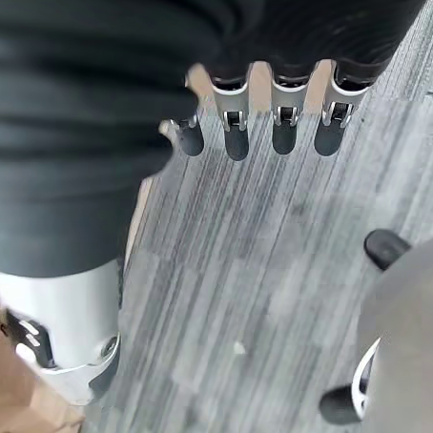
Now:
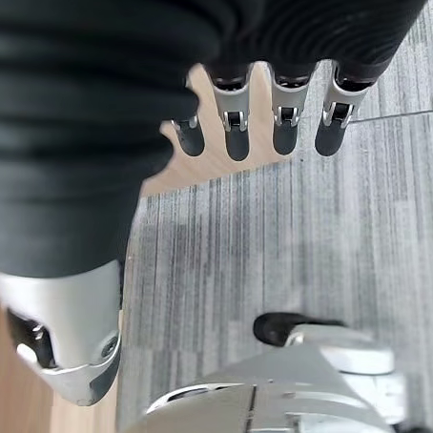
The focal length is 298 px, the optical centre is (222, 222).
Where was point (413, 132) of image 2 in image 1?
out of view
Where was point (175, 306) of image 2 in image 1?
[189, 227]
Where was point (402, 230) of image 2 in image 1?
out of view
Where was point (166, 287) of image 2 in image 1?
[186, 207]
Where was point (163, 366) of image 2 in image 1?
[165, 274]
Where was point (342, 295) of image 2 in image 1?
[348, 269]
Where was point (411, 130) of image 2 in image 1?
out of view
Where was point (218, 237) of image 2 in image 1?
[249, 175]
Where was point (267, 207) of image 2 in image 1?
[308, 161]
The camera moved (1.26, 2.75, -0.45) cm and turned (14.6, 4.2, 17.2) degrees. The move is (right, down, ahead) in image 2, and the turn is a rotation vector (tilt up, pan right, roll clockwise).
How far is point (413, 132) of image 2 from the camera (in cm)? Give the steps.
Match in image 1: out of view, so can't triangulate
Depth ≈ 60.9 cm
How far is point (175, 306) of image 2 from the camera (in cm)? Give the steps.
Match in image 1: (189, 227)
Lens distortion: small
Without the rotation = (189, 227) rotated by (-14.6, -4.2, -17.2) degrees = (180, 318)
Shift in y = 318 - 306 = 12 px
Pixels from centre = 318 - 222 = 96 px
Depth = (focal length · move down - pixels from centre · move ahead) / shift = (298 · 2.75 - 96 · (-0.45)) / 12 = (819.5 - (-43.2)) / 12 = 862.7 / 12 = 71.9 cm
